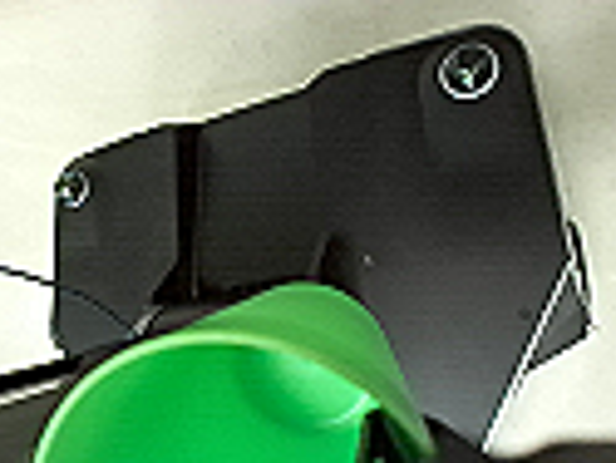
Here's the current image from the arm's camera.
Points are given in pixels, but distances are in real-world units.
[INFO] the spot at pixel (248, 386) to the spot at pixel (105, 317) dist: 0.494 metres
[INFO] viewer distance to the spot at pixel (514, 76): 0.399 metres
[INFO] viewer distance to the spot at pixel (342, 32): 0.767 metres
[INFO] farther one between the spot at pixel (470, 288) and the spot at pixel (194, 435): the spot at pixel (470, 288)
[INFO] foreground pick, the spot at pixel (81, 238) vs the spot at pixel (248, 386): the spot at pixel (248, 386)
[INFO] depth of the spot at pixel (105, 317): 0.603 metres
